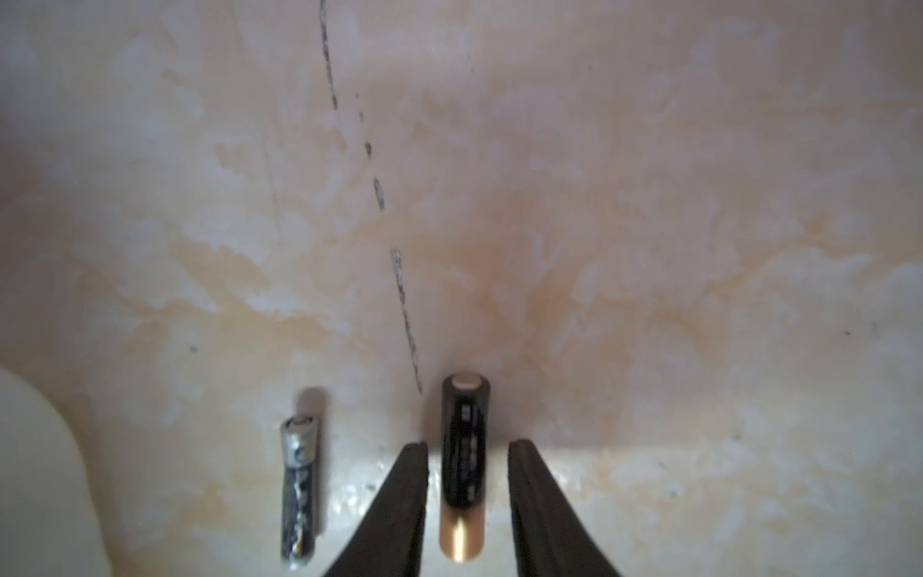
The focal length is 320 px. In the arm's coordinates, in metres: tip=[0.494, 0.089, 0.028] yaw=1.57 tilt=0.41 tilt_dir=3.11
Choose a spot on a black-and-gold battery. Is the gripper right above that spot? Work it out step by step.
Black-and-gold battery: pixel (466, 387)
Going straight down, the gripper lands at: (466, 468)
Offset right in the image ≈ 0.000 m
Offset up in the image ≈ 0.024 m
Image right, in the arm's axes = (cos(yaw), sin(yaw)) = (cos(1.57), sin(1.57)) = (0.001, 1.000)
Image up, in the arm's axes = (-sin(yaw), cos(yaw)) = (-1.000, 0.001)
Move = offset right · image right + offset up · image up = 0.000 · (0.001, 1.000) + 0.024 · (-1.000, 0.001) = (-0.024, 0.000) m
Target = tip + move = (0.494, 0.089) + (-0.024, 0.000) = (0.470, 0.089) m
Length of the move = √((-0.024)² + 0.000²) = 0.024 m
Lined up (within 0.02 m)? 0.024 ≥ 0.02, so no
